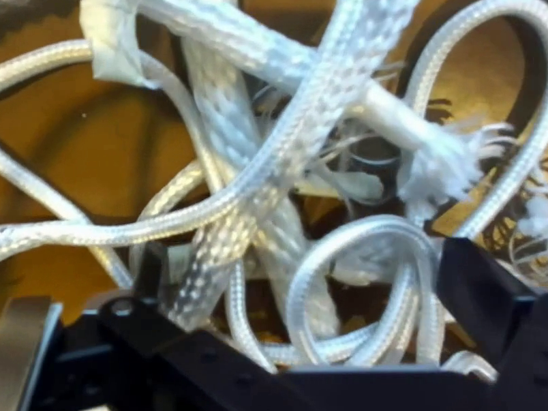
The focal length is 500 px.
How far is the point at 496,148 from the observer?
0.169m

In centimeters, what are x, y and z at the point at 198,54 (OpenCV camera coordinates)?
(-2.3, -4.5, 14.6)

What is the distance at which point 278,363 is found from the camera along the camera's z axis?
17.4 cm

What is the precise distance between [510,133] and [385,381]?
0.110m

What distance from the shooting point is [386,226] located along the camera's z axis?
0.516 ft

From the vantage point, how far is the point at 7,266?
0.527ft

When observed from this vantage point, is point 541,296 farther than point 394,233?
No

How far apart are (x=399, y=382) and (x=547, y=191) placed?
0.368 ft

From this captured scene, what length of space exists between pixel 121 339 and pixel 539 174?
0.475 ft

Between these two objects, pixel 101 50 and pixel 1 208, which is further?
pixel 1 208

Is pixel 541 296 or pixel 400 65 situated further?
pixel 400 65

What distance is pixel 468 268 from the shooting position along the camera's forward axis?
146 millimetres

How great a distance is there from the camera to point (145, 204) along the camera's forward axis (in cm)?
16.2

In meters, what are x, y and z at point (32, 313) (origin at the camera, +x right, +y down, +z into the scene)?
(-0.054, 0.024, 0.106)

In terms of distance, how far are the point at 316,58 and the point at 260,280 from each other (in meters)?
0.076

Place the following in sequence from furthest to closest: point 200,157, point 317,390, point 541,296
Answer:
1. point 200,157
2. point 541,296
3. point 317,390

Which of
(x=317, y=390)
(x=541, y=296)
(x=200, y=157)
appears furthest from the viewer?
(x=200, y=157)

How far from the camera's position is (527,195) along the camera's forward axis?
17.7cm

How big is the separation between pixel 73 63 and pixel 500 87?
0.439 feet

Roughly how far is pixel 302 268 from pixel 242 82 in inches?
2.36

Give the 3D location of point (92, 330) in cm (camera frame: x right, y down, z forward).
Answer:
(-4.2, 2.9, 11.1)

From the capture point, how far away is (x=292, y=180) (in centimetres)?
14.8

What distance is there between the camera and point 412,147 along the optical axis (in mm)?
153
